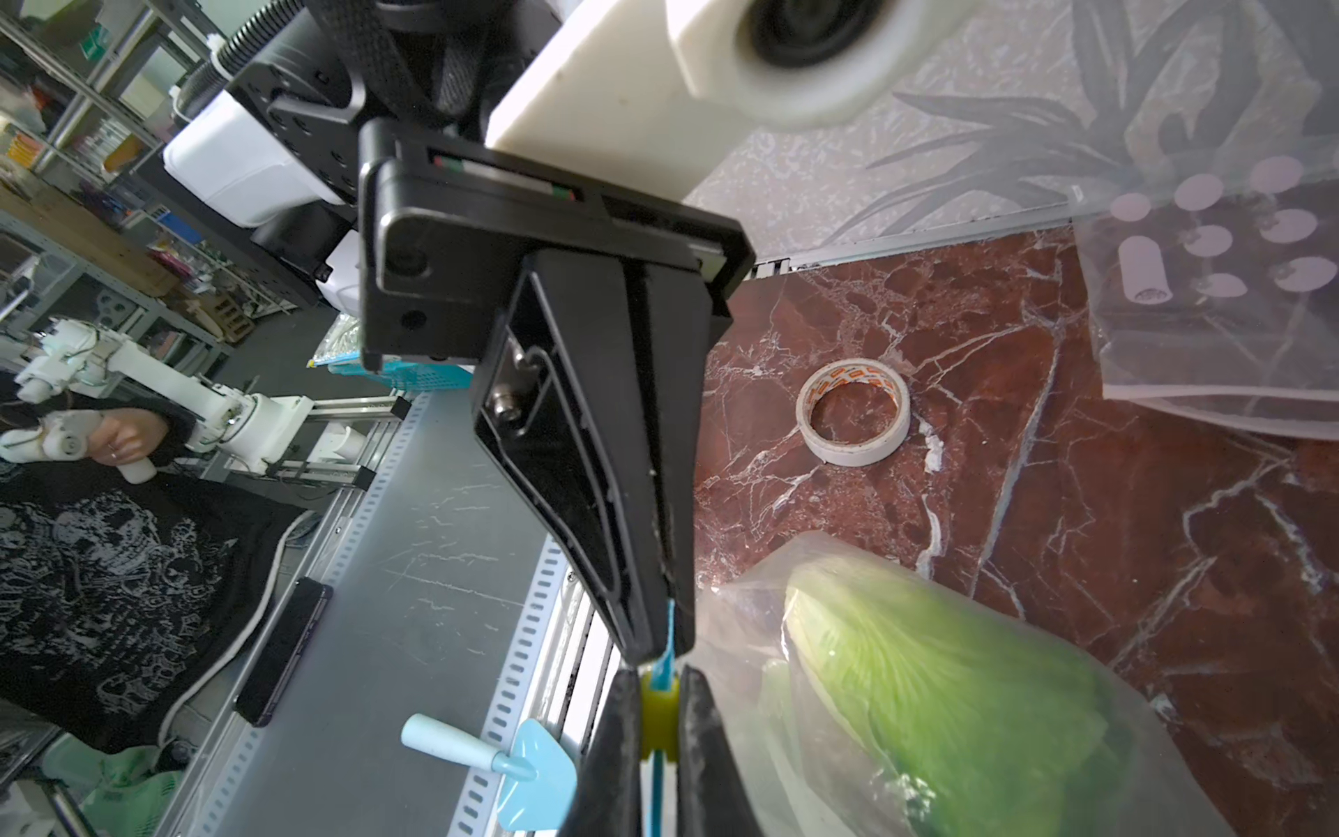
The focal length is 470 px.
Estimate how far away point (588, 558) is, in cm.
11.2
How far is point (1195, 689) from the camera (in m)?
0.27
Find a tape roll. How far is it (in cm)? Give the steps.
Pixel: (858, 370)
Edges: (853, 358), (853, 466)
Size in pixels = 466 - 358 = 108 px
True size ~ 9.7 cm
Distance = focal length * true size / size in pixels = 470 * 9.7 / 108 = 42.2 cm
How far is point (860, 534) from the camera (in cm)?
38.2
